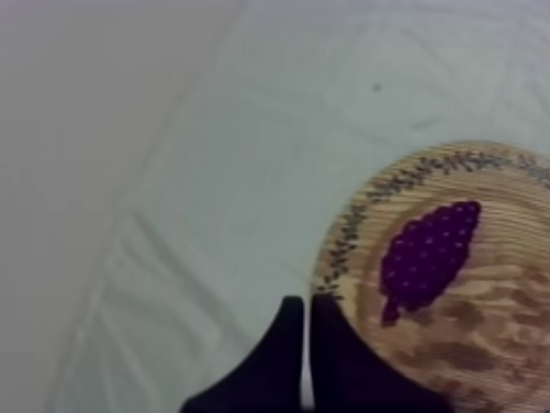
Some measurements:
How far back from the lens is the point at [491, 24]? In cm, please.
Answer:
Around 44.1 centimetres
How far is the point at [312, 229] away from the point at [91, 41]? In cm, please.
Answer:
Around 45.5 centimetres
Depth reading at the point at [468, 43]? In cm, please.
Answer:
Around 45.1 centimetres
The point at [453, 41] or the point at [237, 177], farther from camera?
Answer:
The point at [237, 177]
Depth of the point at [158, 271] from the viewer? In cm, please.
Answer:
Around 57.5 centimetres
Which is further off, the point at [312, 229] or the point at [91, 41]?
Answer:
The point at [91, 41]
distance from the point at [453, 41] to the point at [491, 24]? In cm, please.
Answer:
Around 5.5 centimetres
